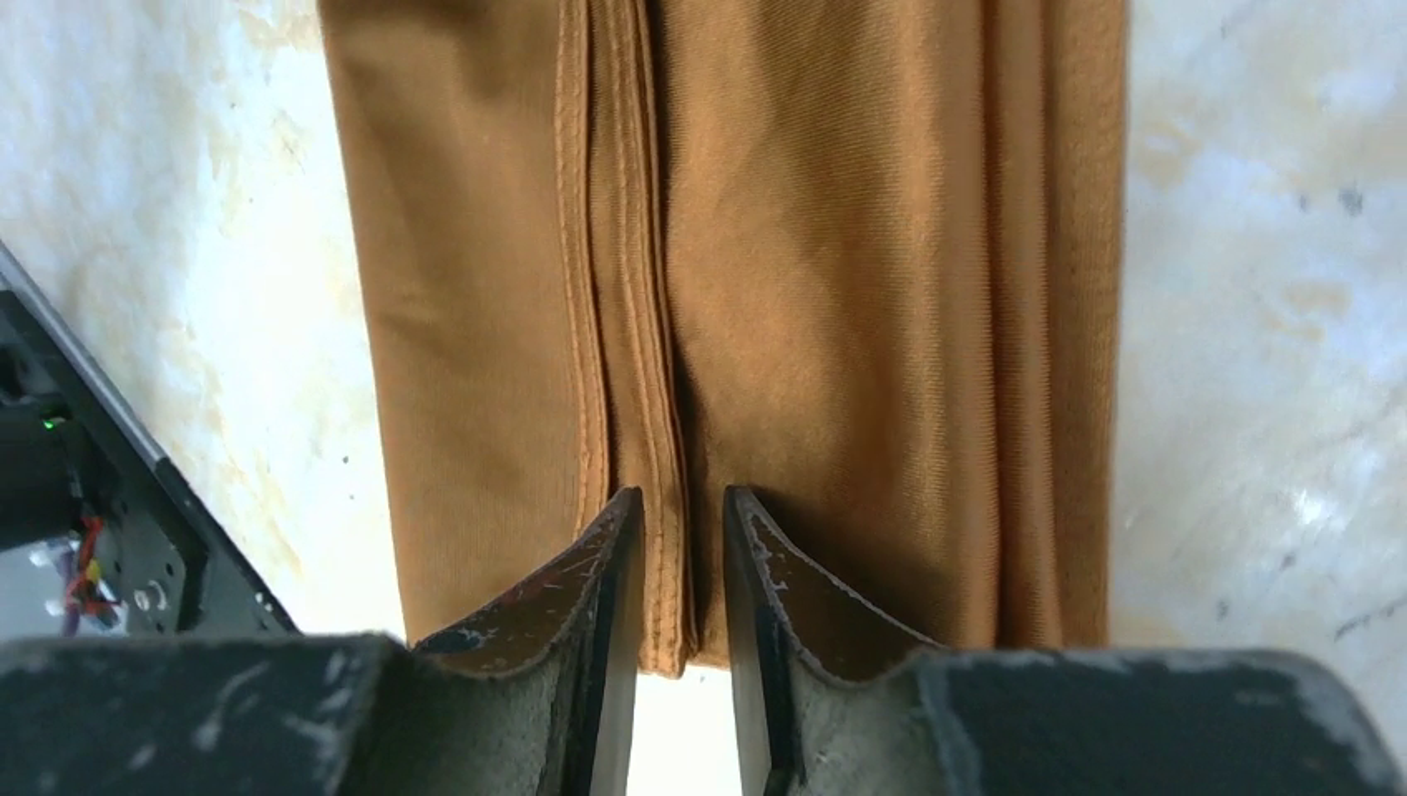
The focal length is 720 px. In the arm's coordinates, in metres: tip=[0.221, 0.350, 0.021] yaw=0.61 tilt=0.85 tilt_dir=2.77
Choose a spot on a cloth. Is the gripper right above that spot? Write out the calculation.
Cloth: pixel (740, 216)
Spot straight below the gripper: (688, 500)
Error right in the image ≈ 0.011 m
Error up in the image ≈ 0.057 m
Image right, in the arm's axes = (cos(yaw), sin(yaw)) = (cos(0.61), sin(0.61)) = (0.820, 0.573)
Image up, in the arm's axes = (-sin(yaw), cos(yaw)) = (-0.573, 0.820)
Move = error right × image right + error up × image up = 0.011 × (0.820, 0.573) + 0.057 × (-0.573, 0.820) = (-0.024, 0.053) m
New position = tip + move = (0.221, 0.350) + (-0.024, 0.053) = (0.197, 0.403) m
Distance to move = √((-0.024)² + 0.053²) = 0.058 m
Lined up (within 0.02 m)? 0.058 ≥ 0.02, so no
